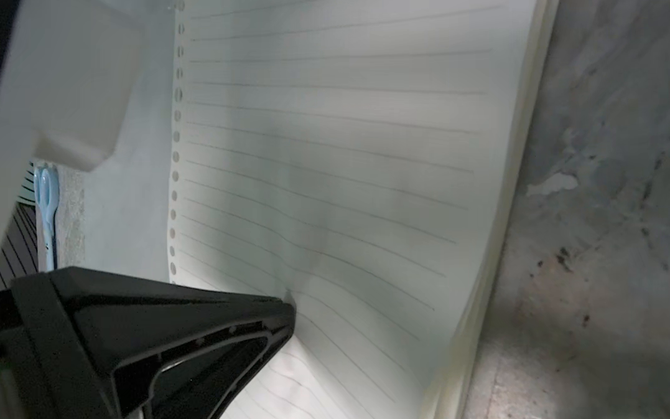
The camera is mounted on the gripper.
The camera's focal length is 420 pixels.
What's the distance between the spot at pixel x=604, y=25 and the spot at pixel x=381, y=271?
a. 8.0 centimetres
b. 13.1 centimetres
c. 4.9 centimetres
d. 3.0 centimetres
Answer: a. 8.0 centimetres
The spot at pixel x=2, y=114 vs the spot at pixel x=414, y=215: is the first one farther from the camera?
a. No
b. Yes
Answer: a. No
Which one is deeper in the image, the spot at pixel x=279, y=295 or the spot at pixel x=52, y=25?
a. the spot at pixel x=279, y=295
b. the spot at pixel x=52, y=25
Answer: a. the spot at pixel x=279, y=295
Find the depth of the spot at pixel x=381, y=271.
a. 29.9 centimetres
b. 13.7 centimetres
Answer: b. 13.7 centimetres
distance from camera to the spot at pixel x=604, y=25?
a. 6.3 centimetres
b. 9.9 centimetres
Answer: b. 9.9 centimetres
